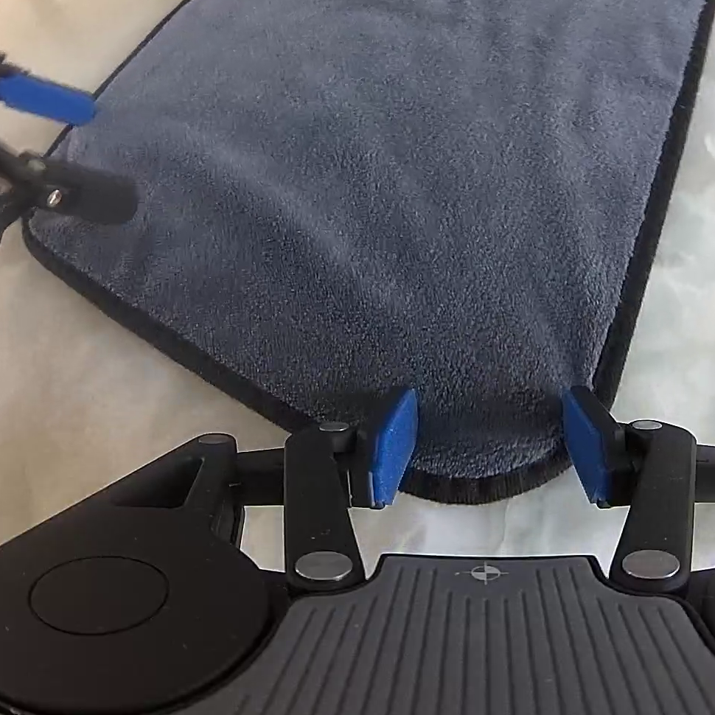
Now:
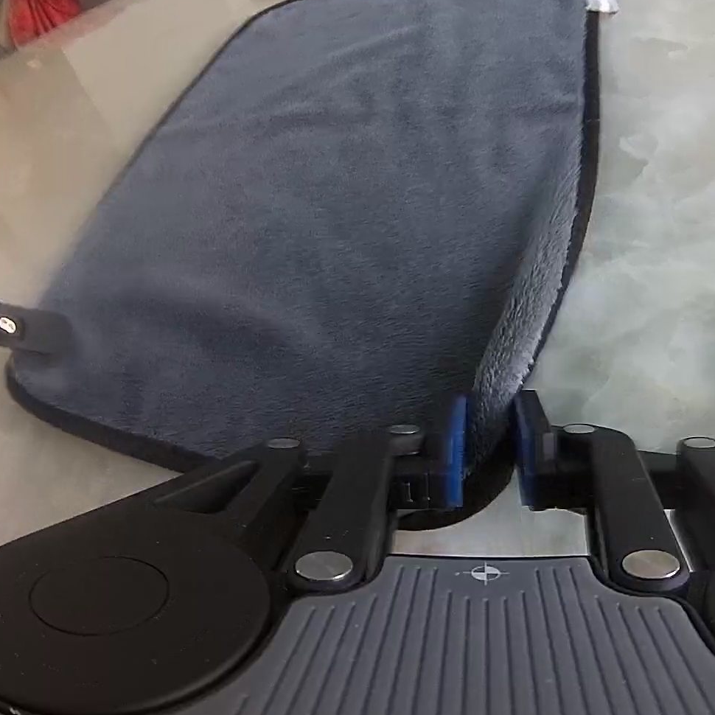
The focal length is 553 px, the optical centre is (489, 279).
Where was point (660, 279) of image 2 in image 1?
[699, 304]
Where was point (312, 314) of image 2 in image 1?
[345, 231]
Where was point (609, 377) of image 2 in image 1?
[621, 393]
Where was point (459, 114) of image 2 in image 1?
[552, 52]
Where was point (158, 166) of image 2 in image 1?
[217, 10]
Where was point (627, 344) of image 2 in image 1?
[648, 362]
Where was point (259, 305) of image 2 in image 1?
[292, 204]
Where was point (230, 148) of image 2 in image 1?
[299, 12]
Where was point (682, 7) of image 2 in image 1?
out of view
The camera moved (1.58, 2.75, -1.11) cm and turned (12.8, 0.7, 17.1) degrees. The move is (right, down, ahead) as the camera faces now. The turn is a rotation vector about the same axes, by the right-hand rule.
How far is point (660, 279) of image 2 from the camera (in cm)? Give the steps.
Same point in image 1: (699, 304)
Lens distortion: too large to triangulate
Estimated depth ≈ 19.5 cm
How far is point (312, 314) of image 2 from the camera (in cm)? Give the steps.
Same point in image 1: (345, 231)
Lens distortion: small
Corrected for the turn = (345, 231) rotated by (-12.8, -0.7, -17.1) degrees = (346, 400)
Shift in y = 400 - 314 = 86 px
Pixels from centre = 400 - 279 = 121 px
Depth = (focal length · move down - pixels from centre · move ahead) / shift = (553 · 2.75 - 121 · (-1.11)) / 86 = (1520.75 - (-134.31)) / 86 = 1655.06 / 86 = 19.2 cm
